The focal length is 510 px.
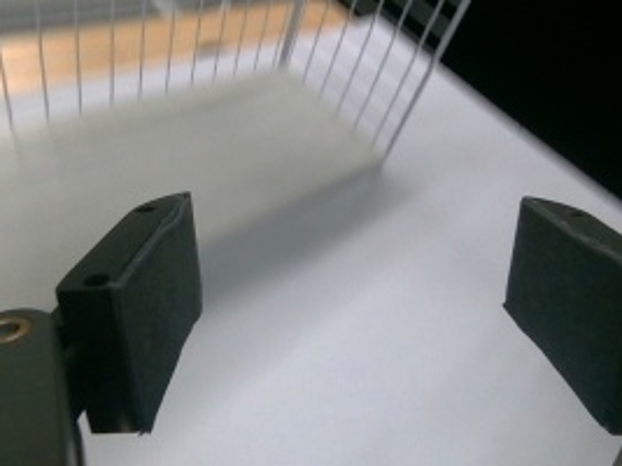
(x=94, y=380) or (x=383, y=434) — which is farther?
(x=383, y=434)

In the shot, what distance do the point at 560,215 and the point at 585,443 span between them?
32.6cm

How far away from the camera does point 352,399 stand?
0.317 m

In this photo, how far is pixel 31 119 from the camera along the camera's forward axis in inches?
14.53

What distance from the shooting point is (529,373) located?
1.221ft

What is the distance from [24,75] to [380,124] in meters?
0.318

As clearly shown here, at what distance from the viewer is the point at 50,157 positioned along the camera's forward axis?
0.352m

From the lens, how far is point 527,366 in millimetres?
376

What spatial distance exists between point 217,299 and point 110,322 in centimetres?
27.0

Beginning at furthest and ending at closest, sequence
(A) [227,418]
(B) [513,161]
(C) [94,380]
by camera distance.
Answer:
(B) [513,161]
(A) [227,418]
(C) [94,380]

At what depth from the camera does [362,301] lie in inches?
14.58

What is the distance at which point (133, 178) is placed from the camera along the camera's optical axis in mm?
362

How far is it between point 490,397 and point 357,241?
0.500 feet

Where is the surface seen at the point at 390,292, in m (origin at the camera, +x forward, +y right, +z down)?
(0.385, 0.061, 0.045)

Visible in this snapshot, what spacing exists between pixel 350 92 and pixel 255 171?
19.8cm

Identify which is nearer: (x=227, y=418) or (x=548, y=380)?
(x=227, y=418)

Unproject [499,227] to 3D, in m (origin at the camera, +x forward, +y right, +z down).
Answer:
(0.477, 0.180, -0.006)

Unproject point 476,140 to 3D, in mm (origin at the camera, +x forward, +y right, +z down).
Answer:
(568, 187, -104)

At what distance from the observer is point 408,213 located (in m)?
0.450

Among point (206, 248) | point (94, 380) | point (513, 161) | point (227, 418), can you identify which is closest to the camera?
point (94, 380)

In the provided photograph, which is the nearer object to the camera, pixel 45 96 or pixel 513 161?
pixel 45 96

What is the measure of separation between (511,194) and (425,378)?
0.259 metres

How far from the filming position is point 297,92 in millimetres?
498
